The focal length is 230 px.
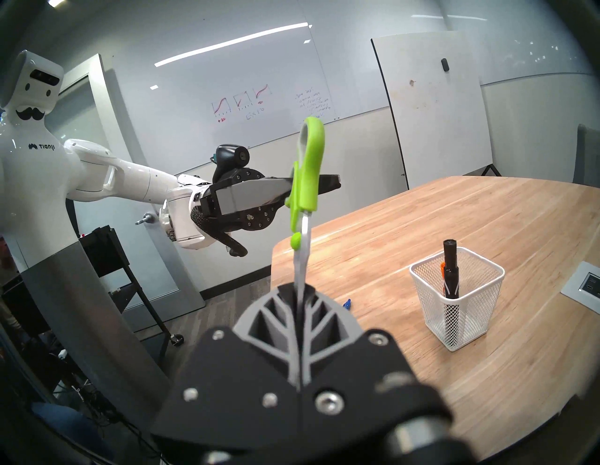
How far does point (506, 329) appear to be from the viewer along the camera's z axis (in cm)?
27.1

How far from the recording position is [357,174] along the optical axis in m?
2.216

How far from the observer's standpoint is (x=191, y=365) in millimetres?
62

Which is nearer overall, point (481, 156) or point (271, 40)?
point (271, 40)

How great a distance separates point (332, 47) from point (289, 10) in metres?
0.500

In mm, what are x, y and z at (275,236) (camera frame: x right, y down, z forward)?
(-211, 99, 2210)

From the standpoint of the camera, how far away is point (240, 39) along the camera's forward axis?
67.54 inches

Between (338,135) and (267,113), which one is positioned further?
(338,135)

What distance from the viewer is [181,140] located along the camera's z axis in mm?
1833

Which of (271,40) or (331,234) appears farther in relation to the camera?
(271,40)

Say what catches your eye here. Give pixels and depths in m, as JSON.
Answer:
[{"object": "pen holder", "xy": [457, 301], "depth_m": 0.236}, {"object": "black marker", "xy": [452, 269], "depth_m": 0.252}]

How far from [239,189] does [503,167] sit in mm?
3191

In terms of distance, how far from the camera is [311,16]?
5.786 ft

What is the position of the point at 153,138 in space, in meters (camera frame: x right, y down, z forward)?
(-1.205, -0.735, 1.779)

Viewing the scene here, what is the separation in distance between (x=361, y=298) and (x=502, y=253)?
1.041 feet

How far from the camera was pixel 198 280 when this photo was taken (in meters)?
2.164

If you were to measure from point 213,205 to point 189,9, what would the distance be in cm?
240.3

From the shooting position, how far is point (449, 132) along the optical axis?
2.066m
